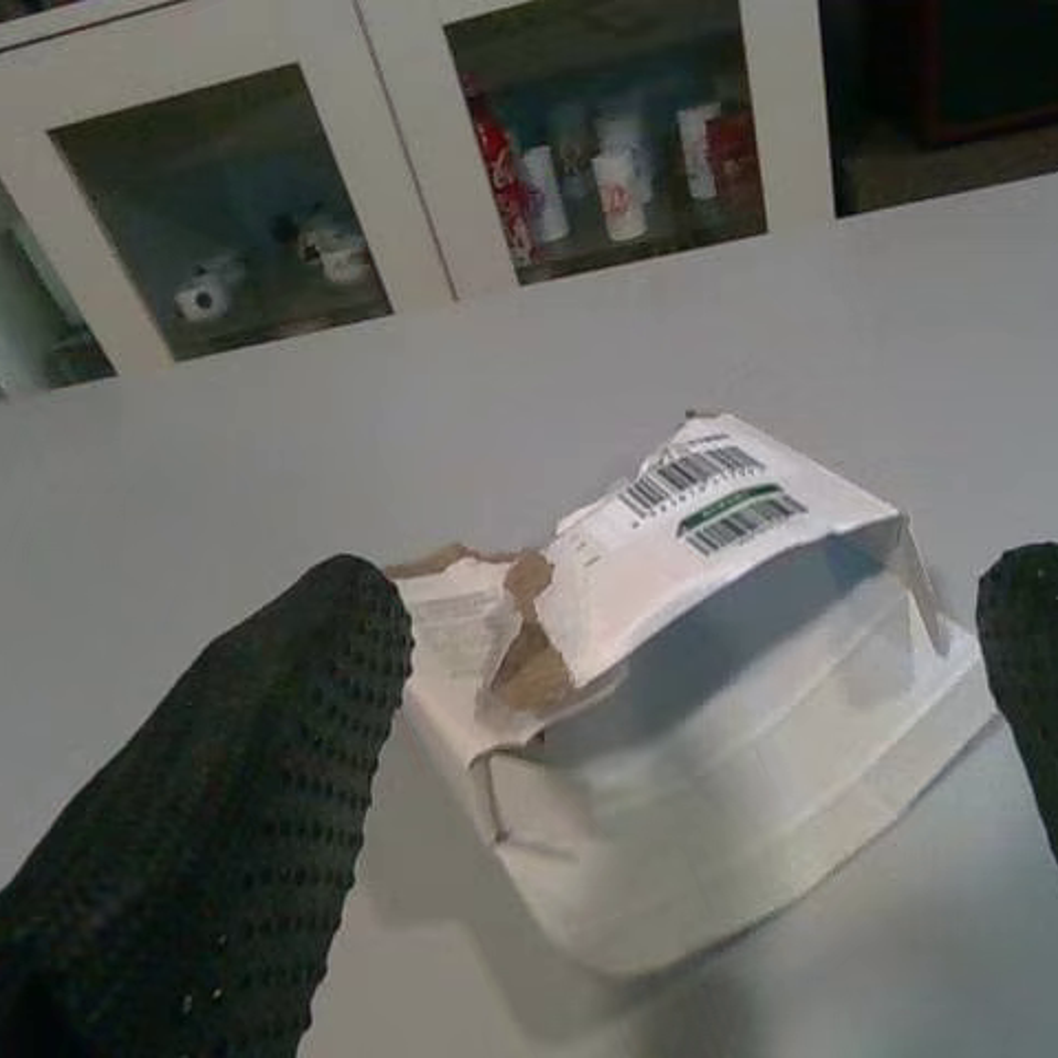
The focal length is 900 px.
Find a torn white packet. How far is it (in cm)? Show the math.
Pixel: (691, 664)
Edge pixels: (468, 810), (918, 554)
Size in the image = √((918 − 468)² + (810 − 554)²) = 518 px
True size ≈ 10.3 cm
Depth = focal length × true size / size in the image = 900 × 10.3 / 518 = 17.9 cm
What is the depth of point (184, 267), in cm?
84.0
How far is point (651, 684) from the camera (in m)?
0.173
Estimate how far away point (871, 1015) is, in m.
0.129
